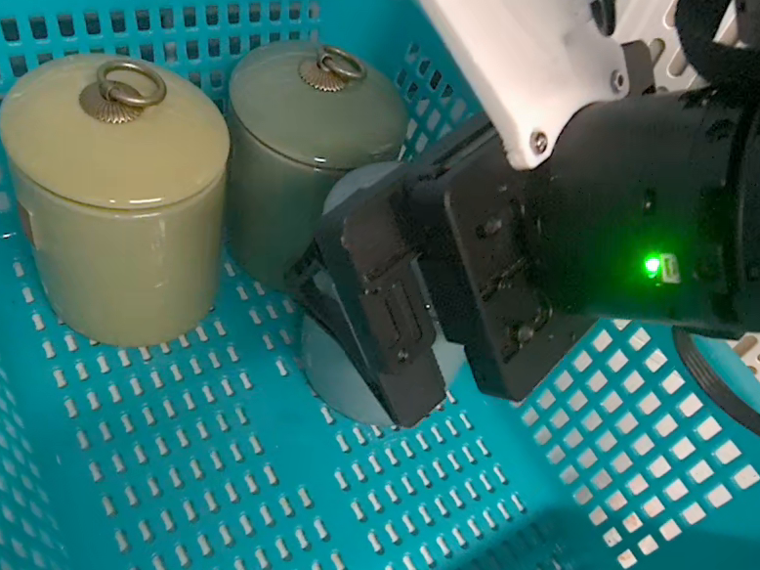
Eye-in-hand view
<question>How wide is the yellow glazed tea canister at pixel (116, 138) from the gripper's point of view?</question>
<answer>76 millimeters.</answer>
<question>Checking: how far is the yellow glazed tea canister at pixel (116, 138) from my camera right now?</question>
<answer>236 millimeters.</answer>
